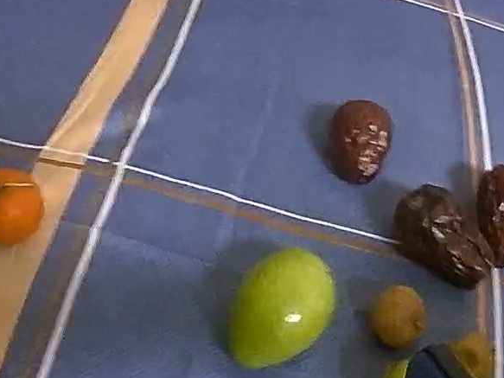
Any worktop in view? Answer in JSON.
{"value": true}
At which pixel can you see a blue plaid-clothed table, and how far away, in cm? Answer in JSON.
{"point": [172, 65], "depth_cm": 33.4}
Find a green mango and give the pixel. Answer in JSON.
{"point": [282, 309]}
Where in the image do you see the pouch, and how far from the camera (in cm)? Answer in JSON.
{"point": null, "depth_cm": null}
